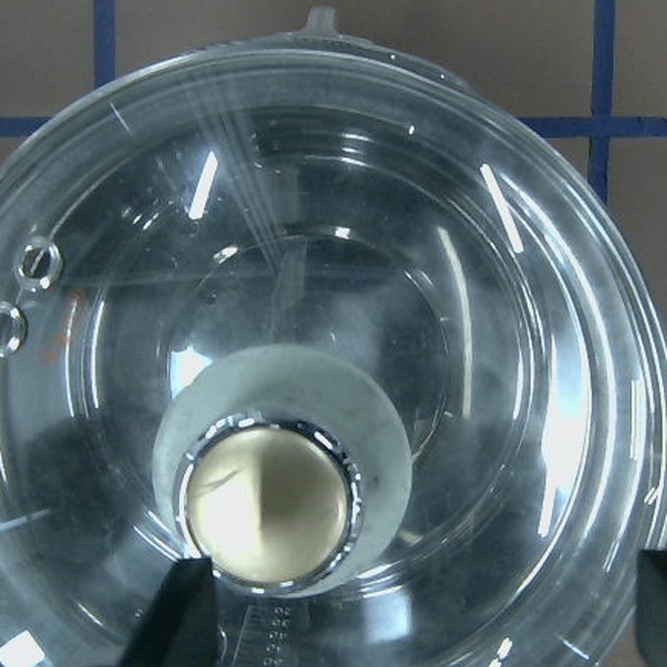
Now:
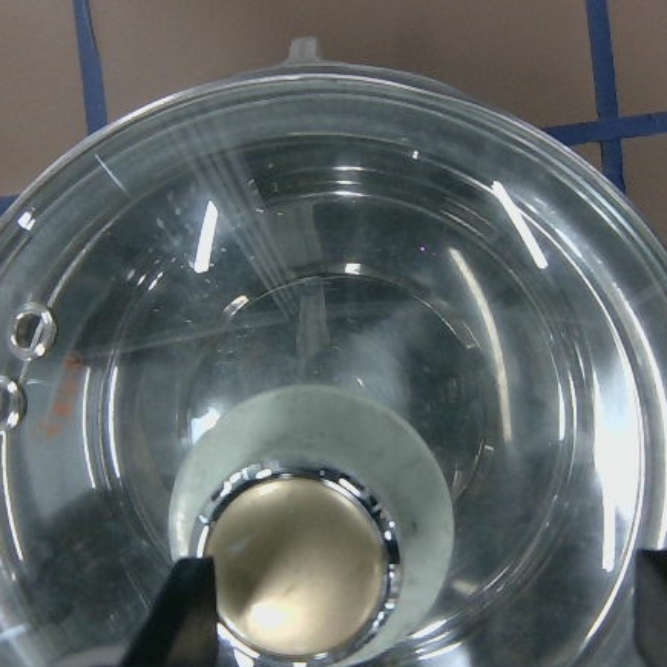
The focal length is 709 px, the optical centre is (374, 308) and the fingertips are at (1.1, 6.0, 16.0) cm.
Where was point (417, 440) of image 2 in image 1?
[388, 405]
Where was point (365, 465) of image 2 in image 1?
[339, 422]
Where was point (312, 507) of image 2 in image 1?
[288, 455]
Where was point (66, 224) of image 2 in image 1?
[77, 163]
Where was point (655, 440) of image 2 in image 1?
[600, 427]
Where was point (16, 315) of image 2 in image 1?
[23, 245]
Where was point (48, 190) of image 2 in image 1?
[63, 131]
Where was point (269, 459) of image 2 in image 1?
[253, 409]
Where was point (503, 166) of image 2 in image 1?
[498, 162]
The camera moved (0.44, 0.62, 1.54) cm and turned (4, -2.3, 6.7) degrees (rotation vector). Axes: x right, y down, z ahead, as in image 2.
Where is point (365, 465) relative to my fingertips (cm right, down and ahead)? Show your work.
Same point in image 1: (339, 422)
Lens distortion: small
With the camera's turn undone = (339, 422) rotated by (-4, 2.3, -6.7) degrees = (384, 475)
Shift in x = 384 - 365 = 19 px
Pixels from centre = 384 - 374 = 10 px
Depth = (focal length · move right - pixels from centre · move ahead) / shift = (709 · 0.44 - 10 · 1.54) / 19 = (311.96 - 15.4) / 19 = 296.56 / 19 = 15.6 cm
Right of the camera = (x - centre x) · depth / focal length = (365 - 374) · 15.6 / 709 = -0.2 cm
Down from the camera = (y - centre y) · depth / focal length = (465 - 308) · 15.6 / 709 = 3.5 cm
From the fingertips = (right, down, depth) - fingertips = (-0.2, 3.5, 15.6) - (1.1, 6.0, 16.0) = (-1.3, -2.5, -0.4) cm
Would closing now pinch that exact spot? no
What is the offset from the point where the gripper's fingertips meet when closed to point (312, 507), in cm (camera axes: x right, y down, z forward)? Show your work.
Same point in image 1: (288, 455)
Lens distortion: small
With the camera's turn undone = (288, 455) rotated by (-4, 2.3, -6.7) degrees = (336, 514)
Shift in x = 336 - 312 = 24 px
Pixels from centre = 336 - 374 = -38 px
Depth = (focal length · move right - pixels from centre · move ahead) / shift = (709 · 0.44 - (-38) · 1.54) / 24 = (311.96 - (-58.52)) / 24 = 370.48 / 24 = 15.4 cm
Right of the camera = (x - centre x) · depth / focal length = (312 - 374) · 15.4 / 709 = -1.3 cm
Down from the camera = (y - centre y) · depth / focal length = (507 - 308) · 15.4 / 709 = 4.3 cm
From the fingertips = (right, down, depth) - fingertips = (-1.3, 4.3, 15.4) - (1.1, 6.0, 16.0) = (-2.4, -1.7, -0.6) cm
Would closing now pinch that exact spot? maybe
